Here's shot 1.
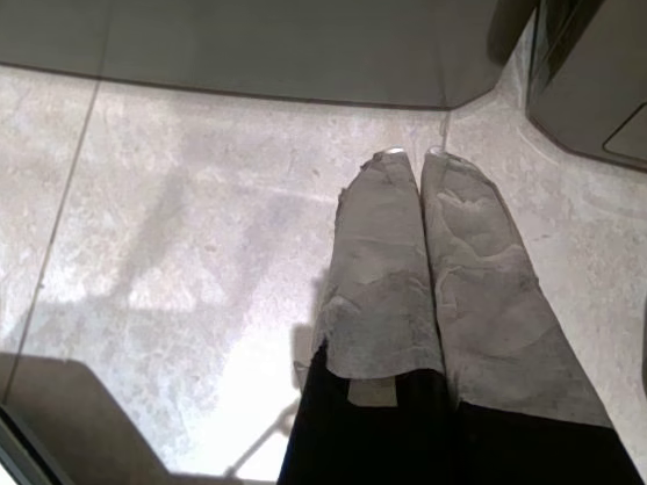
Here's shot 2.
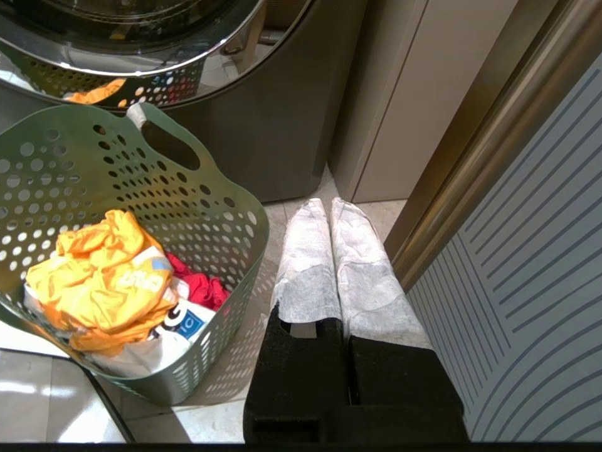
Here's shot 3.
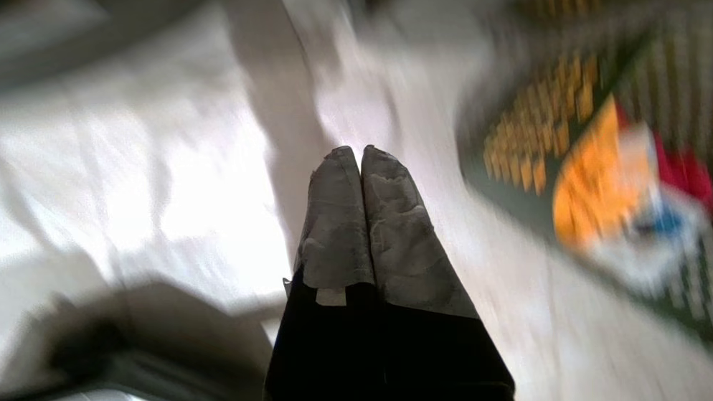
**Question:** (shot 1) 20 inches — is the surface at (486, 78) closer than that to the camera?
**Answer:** No

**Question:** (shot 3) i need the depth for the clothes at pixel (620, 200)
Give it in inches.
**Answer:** 25.2 inches

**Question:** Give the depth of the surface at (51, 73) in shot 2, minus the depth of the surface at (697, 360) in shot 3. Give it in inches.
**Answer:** -12.8 inches

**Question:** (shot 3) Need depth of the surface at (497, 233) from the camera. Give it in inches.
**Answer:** 29.8 inches

